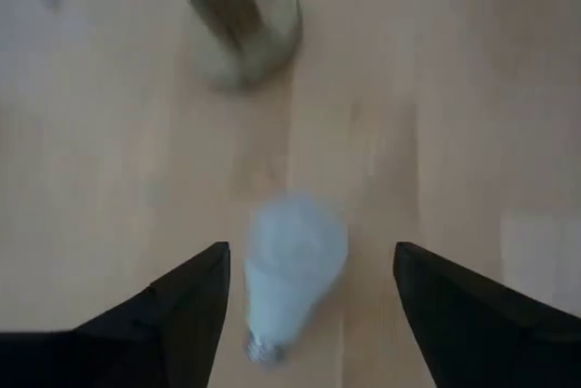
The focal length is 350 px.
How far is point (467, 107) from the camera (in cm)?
21.4
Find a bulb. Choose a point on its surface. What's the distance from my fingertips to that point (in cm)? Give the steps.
Where the fingertips would meet: pixel (311, 257), depth ≈ 11.0 cm
Bulb: pixel (299, 235), depth ≈ 18.9 cm
Forward = object depth − fingertip depth = 18.9 − 11.0 = 7.9 cm
Right of the fingertips ≈ 0.1 cm
Down from the fingertips ≈ 0.2 cm
Total distance = √(forward² + right² + down²) = √(7.9² + 0.1² + 0.2²) = 7.9 cm
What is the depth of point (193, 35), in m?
0.290
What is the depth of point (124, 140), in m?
0.294
